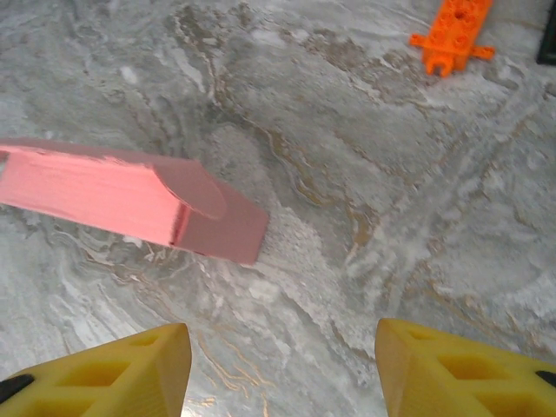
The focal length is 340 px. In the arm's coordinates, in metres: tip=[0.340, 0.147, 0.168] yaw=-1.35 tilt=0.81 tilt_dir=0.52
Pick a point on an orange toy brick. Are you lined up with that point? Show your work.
Orange toy brick: pixel (448, 45)
Where the gripper would land if lowered straight down: (348, 327)
Gap right in the picture ≈ 0.090 m
Gap up in the picture ≈ 0.189 m
Picture right, in the arm's axes = (cos(yaw), sin(yaw)) = (cos(-1.35), sin(-1.35)) = (0.219, -0.976)
Picture up, in the arm's axes = (-sin(yaw), cos(yaw)) = (0.976, 0.219)
Move = gap right × picture right + gap up × picture up = 0.090 × (0.219, -0.976) + 0.189 × (0.976, 0.219) = (0.204, -0.046) m
Goal = tip + move = (0.340, 0.147) + (0.204, -0.046) = (0.544, 0.101) m
Distance to move = √(0.204² + (-0.046)²) = 0.209 m
Lined up (within 0.02 m)? 0.209 ≥ 0.02, so no
